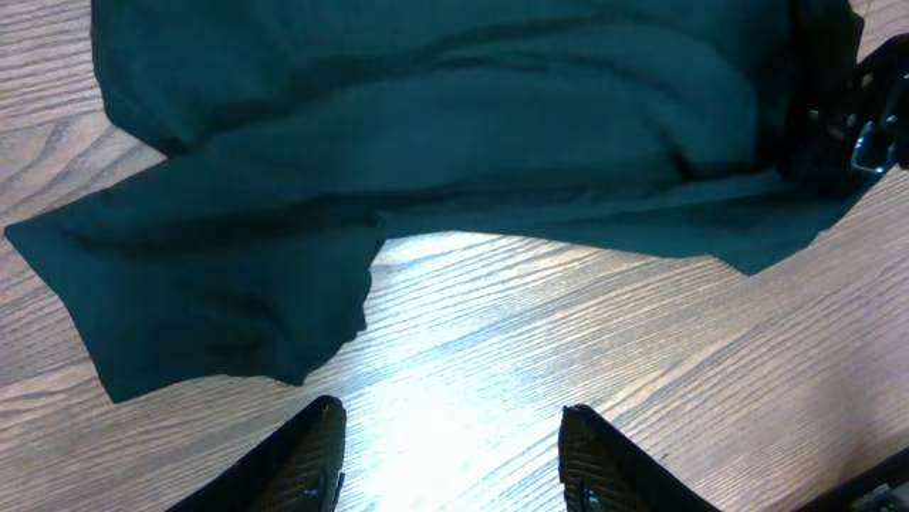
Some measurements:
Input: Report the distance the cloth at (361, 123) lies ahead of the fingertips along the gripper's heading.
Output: Approx. 20.3 cm
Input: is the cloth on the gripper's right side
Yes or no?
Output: No
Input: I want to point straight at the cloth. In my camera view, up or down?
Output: Up
